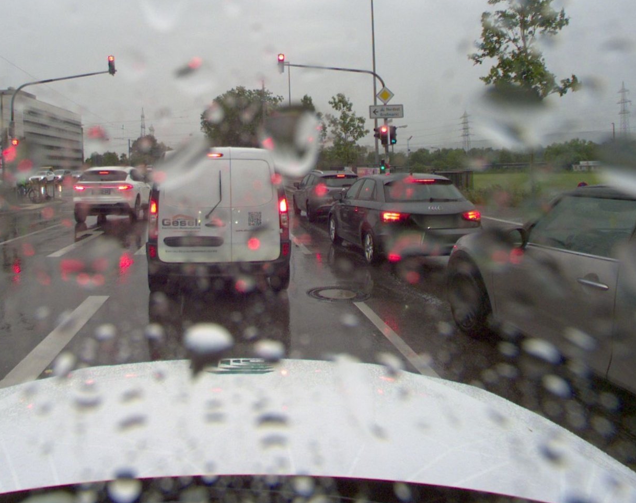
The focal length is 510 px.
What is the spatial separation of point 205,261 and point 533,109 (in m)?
15.1

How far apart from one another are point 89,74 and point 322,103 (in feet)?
35.6

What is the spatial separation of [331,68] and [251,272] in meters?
19.1

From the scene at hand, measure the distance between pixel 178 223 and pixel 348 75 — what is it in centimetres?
1914

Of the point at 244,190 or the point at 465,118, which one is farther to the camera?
the point at 465,118

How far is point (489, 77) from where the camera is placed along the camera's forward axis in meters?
18.8

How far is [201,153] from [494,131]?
1962 cm

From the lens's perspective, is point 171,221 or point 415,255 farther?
point 415,255

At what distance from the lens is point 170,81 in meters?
5.43

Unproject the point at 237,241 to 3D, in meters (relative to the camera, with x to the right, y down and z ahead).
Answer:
(-0.95, -0.11, 5.83)

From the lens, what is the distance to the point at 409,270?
7723 millimetres

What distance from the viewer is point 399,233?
7.67m

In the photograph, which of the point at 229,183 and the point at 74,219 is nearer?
the point at 229,183

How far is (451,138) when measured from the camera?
913 inches

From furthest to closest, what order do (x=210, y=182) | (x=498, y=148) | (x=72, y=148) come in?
(x=498, y=148), (x=72, y=148), (x=210, y=182)

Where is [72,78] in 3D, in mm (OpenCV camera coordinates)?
(-11178, -7632, 20704)

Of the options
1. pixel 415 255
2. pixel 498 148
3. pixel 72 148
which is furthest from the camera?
pixel 498 148

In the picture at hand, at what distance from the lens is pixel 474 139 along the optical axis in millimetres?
23112

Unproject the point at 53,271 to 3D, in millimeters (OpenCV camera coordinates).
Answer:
(-7202, 608, 13011)

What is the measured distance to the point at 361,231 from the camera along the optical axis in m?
7.73

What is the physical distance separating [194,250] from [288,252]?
3.60 ft

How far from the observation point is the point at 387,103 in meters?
23.3

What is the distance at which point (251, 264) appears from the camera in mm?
5839
